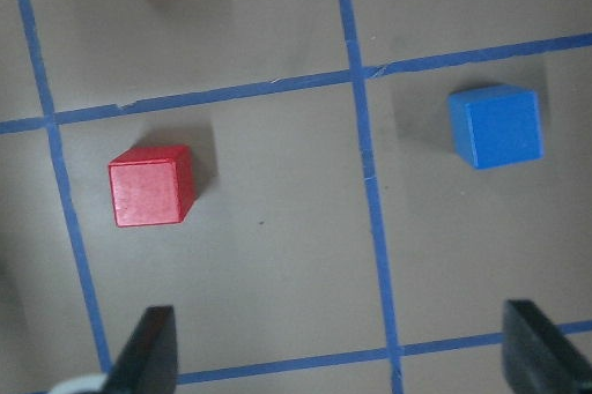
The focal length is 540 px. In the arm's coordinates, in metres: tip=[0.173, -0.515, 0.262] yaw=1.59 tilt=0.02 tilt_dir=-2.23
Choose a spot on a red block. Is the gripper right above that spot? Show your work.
Red block: at (153, 193)
Going straight down, the gripper lands at: (316, 159)
Gap right in the picture ≈ -0.116 m
Gap up in the picture ≈ -0.013 m
Picture right, in the arm's axes = (cos(yaw), sin(yaw)) = (cos(1.59), sin(1.59)) = (-0.019, 1.000)
Picture up, in the arm's axes = (-sin(yaw), cos(yaw)) = (-1.000, -0.019)
Move = gap right × picture right + gap up × picture up = -0.116 × (-0.019, 1.000) + (-0.013) × (-1.000, -0.019) = (0.015, -0.116) m
New position = tip + move = (0.173, -0.515) + (0.015, -0.116) = (0.188, -0.631) m
Distance to move = √(0.015² + (-0.116)²) = 0.117 m
Lined up (within 0.02 m)? 0.117 ≥ 0.02, so no
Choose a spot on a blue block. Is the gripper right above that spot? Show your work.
Blue block: at (495, 120)
Going straight down, the gripper lands at: (316, 159)
Gap right in the picture ≈ 0.124 m
Gap up in the picture ≈ 0.035 m
Picture right, in the arm's axes = (cos(yaw), sin(yaw)) = (cos(1.59), sin(1.59)) = (-0.019, 1.000)
Picture up, in the arm's axes = (-sin(yaw), cos(yaw)) = (-1.000, -0.019)
Move = gap right × picture right + gap up × picture up = 0.124 × (-0.019, 1.000) + 0.035 × (-1.000, -0.019) = (-0.037, 0.123) m
New position = tip + move = (0.173, -0.515) + (-0.037, 0.123) = (0.136, -0.392) m
Distance to move = √((-0.037)² + 0.123²) = 0.128 m
Lined up (within 0.02 m)? 0.128 ≥ 0.02, so no
